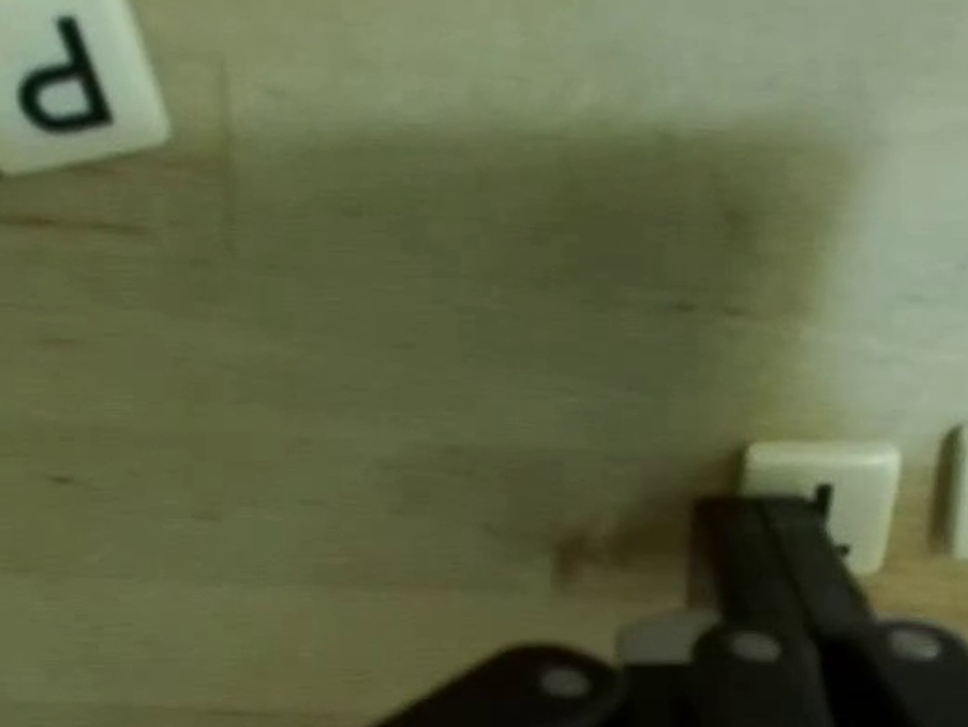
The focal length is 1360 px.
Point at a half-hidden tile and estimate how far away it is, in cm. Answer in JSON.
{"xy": [855, 484], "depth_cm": 17.1}
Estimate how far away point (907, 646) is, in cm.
12.7
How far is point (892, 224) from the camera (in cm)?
15.2
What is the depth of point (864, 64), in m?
0.142
